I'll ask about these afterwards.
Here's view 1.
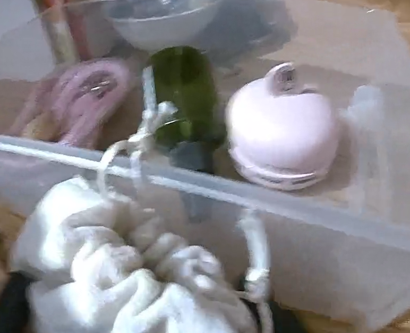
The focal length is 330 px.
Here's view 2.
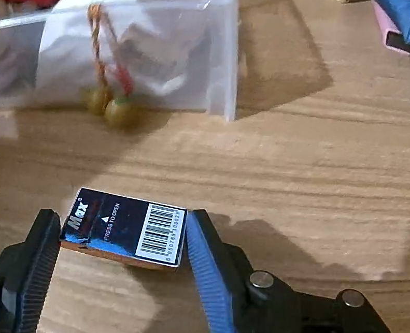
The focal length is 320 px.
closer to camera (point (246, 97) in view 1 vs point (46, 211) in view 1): Point (46, 211) in view 1
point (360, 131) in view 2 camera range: 19 cm
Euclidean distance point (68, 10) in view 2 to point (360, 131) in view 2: 19 cm
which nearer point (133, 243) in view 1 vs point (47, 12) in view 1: Point (133, 243) in view 1
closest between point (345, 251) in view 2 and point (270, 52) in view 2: Point (345, 251) in view 2
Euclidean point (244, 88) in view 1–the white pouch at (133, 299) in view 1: 13 cm
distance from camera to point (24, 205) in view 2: 15 cm
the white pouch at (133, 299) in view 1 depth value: 7 cm
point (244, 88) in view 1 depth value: 17 cm
